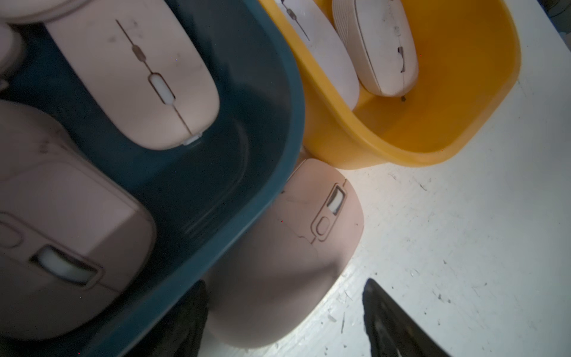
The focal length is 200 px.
The yellow bin at (470, 36), left or right of the fingertips, and how much? A rough figure will do.
139 mm to the right
lateral delta fingertips to the blue bin at (205, 186)
A rough figure will do.
46 mm to the left
Work out whether, in its camera frame, the gripper shifts up or down to point straight at the yellow bin at (470, 36).
Up
in gripper-cam coordinates, is the blue bin at (205, 186) an up move or a down move?
Up
